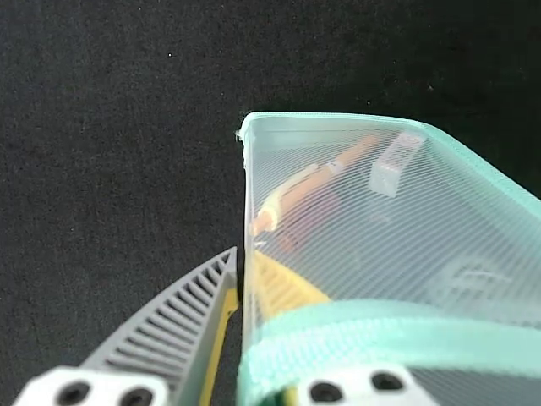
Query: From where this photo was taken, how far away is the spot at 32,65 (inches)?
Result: 9.7
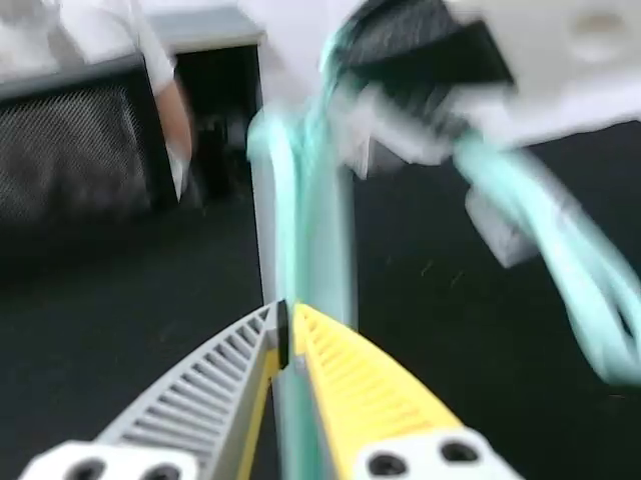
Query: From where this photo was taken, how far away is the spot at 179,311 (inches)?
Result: 15.2
